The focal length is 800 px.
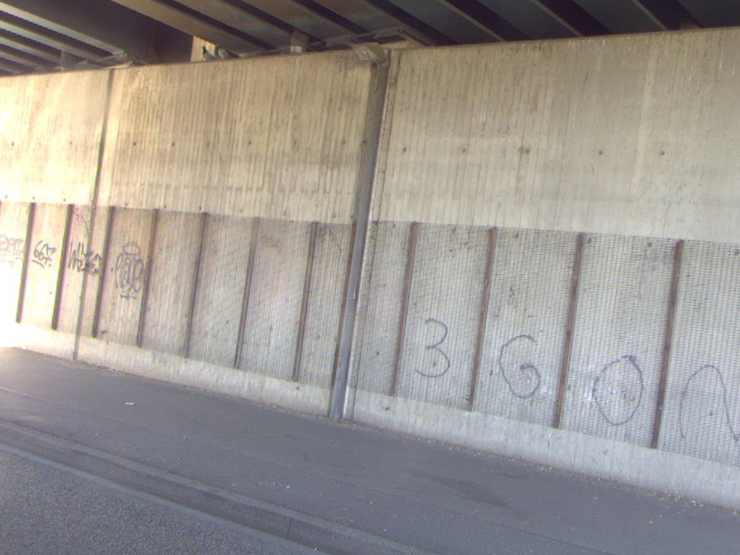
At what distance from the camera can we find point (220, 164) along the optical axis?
11.6m

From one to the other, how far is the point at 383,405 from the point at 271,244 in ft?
9.04

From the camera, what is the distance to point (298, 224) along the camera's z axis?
1064 centimetres

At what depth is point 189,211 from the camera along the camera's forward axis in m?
12.0

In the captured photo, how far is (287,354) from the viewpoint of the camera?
10.5 m

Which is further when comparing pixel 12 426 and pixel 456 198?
pixel 456 198

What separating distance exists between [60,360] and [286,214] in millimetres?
5075

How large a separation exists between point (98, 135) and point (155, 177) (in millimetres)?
1629

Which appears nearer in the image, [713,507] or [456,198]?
[713,507]

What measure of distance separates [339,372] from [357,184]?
90.0 inches

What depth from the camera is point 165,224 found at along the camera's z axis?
12254 mm

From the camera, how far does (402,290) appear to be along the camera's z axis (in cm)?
958

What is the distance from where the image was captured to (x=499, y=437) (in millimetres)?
8596

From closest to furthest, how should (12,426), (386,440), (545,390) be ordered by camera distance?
(12,426)
(545,390)
(386,440)

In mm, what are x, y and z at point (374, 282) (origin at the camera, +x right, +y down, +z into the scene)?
(70, 65, 9841)

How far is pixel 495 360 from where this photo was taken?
28.7 ft

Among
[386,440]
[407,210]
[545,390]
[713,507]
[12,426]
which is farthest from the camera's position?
[407,210]

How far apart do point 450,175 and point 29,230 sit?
8.31 meters

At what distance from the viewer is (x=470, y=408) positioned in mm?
8845

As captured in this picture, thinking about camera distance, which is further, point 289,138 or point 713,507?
point 289,138

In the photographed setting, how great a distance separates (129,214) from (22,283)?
112 inches

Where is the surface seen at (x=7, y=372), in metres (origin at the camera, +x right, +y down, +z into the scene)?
(-4.94, 1.27, 11.38)

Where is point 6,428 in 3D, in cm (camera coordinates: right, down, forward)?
(-337, 137, 770)
